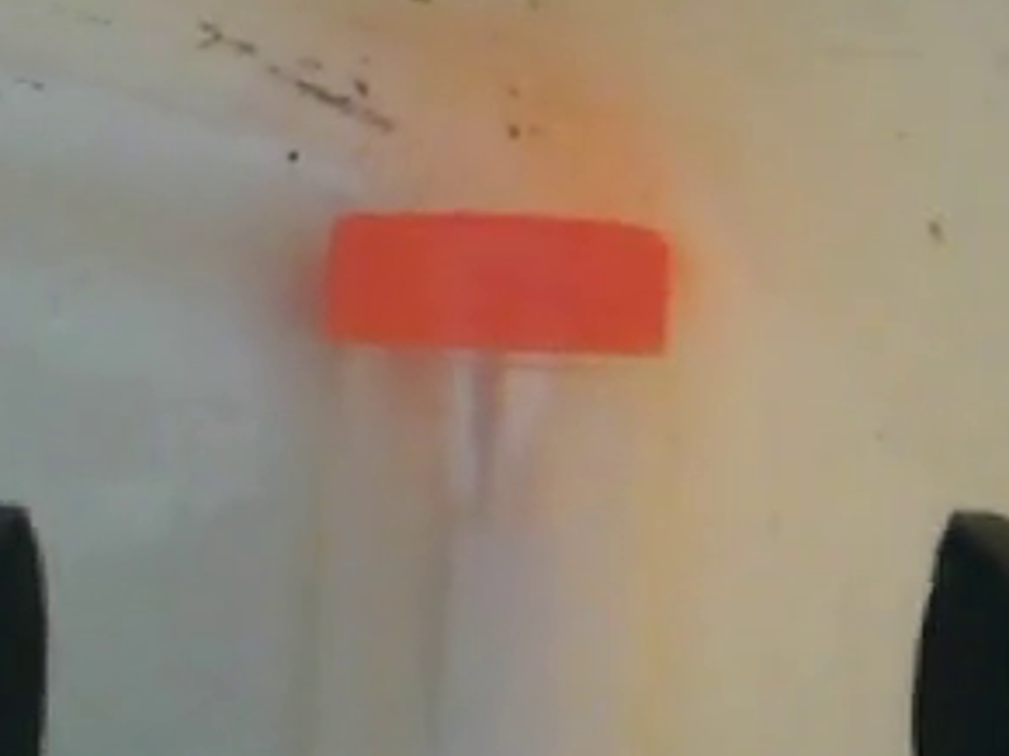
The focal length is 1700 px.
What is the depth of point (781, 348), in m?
0.18
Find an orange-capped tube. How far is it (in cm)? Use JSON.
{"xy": [483, 438], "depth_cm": 17.2}
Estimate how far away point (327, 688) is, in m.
0.16
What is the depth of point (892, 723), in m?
0.18
